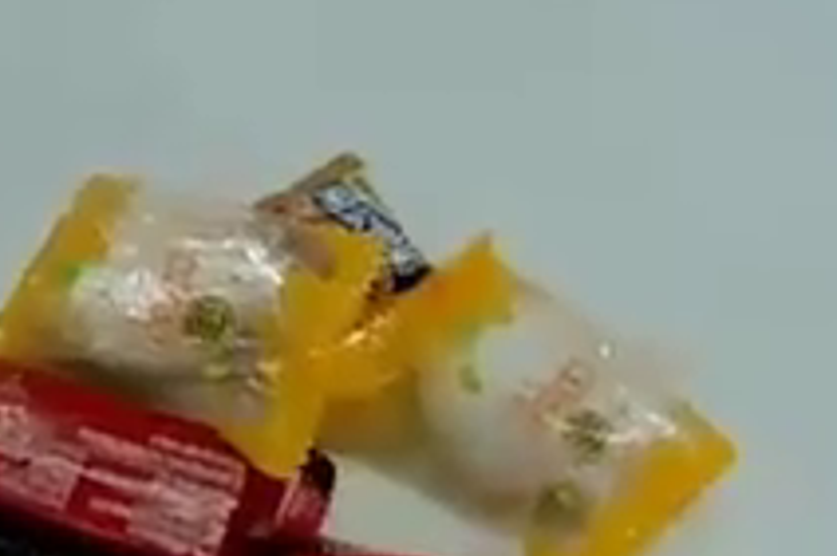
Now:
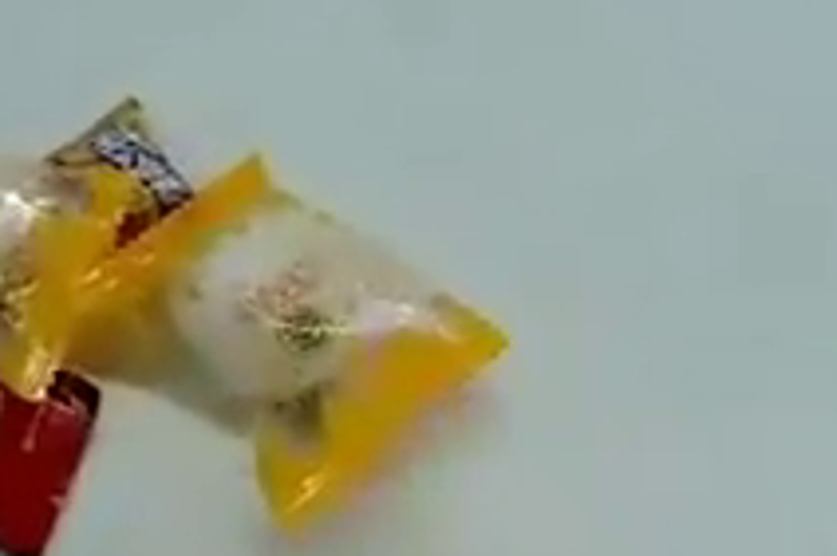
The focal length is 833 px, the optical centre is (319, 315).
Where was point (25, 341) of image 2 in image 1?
[269, 411]
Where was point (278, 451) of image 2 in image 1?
[544, 553]
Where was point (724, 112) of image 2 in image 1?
out of view
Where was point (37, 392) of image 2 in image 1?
[286, 470]
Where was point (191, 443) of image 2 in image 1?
[443, 536]
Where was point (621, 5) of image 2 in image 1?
[790, 117]
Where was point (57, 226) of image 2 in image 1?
[299, 289]
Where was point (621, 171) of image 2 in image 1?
[801, 284]
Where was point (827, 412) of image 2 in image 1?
out of view
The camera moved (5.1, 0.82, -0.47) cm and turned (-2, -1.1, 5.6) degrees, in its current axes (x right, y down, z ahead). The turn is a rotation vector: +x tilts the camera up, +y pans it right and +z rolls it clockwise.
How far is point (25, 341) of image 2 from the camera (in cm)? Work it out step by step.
Same point in image 1: (269, 411)
Lens distortion: too large to triangulate
Depth by eye: about 14.9 cm
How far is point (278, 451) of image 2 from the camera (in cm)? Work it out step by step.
Same point in image 1: (544, 553)
Lens distortion: too large to triangulate
Depth by eye: about 13.7 cm
